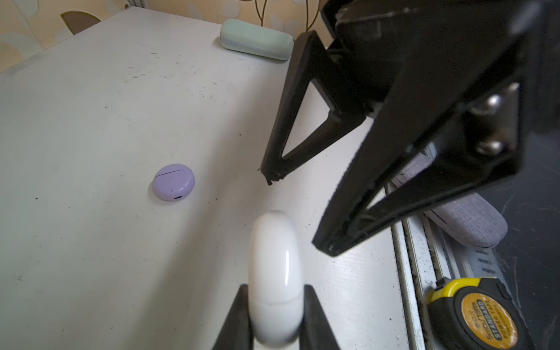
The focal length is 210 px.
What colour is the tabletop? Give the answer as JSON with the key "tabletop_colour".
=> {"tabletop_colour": "white"}
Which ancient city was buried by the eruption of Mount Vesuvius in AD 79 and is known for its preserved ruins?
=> Pompeii
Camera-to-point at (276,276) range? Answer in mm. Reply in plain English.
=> The point at (276,276) is at a depth of 71 millimetres.
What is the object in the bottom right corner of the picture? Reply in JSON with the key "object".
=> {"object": "tape measure"}
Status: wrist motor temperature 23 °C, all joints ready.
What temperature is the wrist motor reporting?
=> The wrist motor is reporting 23 °C.
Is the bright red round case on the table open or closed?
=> It's lavender, not red, and closed.
